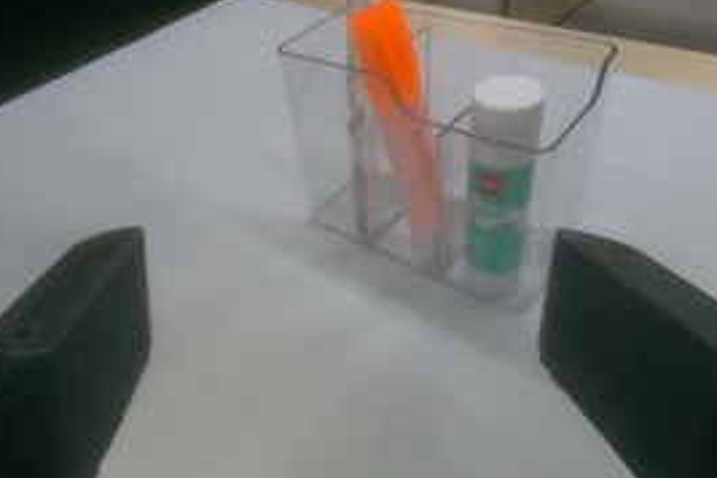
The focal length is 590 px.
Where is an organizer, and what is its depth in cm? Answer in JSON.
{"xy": [468, 55], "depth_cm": 26.6}
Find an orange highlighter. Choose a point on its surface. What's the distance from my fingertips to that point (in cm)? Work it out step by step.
Where the fingertips would meet: pixel (338, 257), depth: about 11.2 cm
Orange highlighter: pixel (377, 25), depth: about 23.3 cm
Ahead = object depth - fingertip depth = 23.3 - 11.2 = 12.1 cm
Right of the fingertips: about 2.5 cm
Down from the fingertips: about -8.5 cm
Total distance = sqrt(ahead^2 + right^2 + down^2) = sqrt(12.1^2 + 2.5^2 + (-8.5)^2) = 15.0 cm
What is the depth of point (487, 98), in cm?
21.1
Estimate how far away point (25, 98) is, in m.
0.515
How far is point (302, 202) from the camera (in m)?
0.343
